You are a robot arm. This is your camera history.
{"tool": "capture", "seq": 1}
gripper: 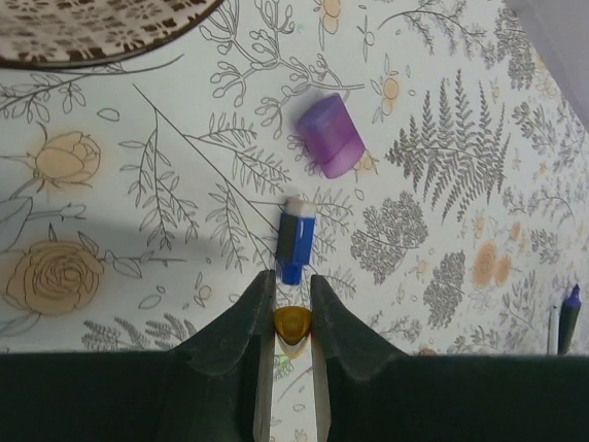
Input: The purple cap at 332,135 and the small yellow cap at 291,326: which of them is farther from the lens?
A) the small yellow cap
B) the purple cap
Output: B
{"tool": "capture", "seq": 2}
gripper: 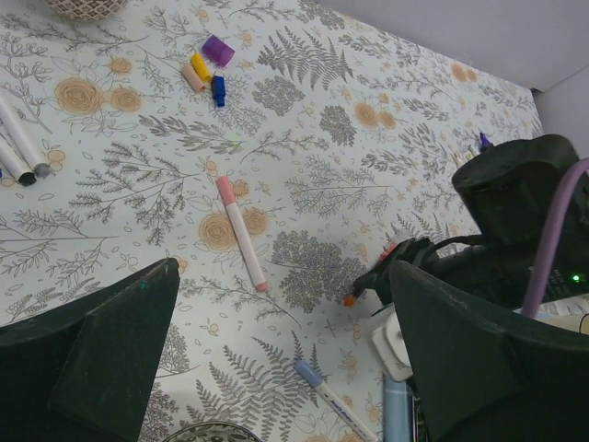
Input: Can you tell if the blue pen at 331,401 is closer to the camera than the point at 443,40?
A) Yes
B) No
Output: A
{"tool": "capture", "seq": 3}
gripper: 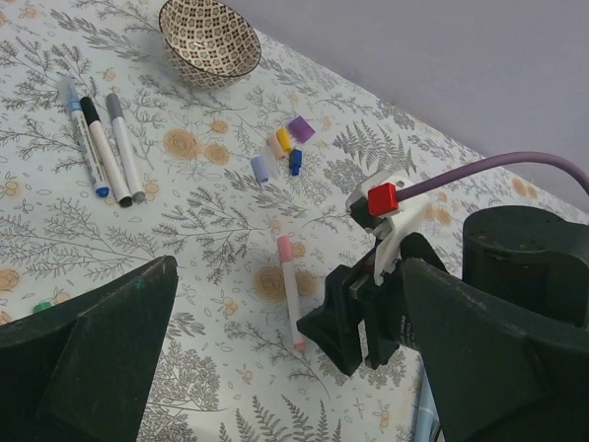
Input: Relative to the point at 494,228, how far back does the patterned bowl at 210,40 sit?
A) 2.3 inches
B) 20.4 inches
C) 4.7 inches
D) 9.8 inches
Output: D
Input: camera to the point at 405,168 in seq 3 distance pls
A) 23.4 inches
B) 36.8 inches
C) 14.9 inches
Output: A
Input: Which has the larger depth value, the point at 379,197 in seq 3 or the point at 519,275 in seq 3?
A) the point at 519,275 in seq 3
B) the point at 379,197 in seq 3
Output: B
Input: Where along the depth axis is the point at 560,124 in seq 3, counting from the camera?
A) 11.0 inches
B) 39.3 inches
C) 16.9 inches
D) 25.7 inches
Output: D
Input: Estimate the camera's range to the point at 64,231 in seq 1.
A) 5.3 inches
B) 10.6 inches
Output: A
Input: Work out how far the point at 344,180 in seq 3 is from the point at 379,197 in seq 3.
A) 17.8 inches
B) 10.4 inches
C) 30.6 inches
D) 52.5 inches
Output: B
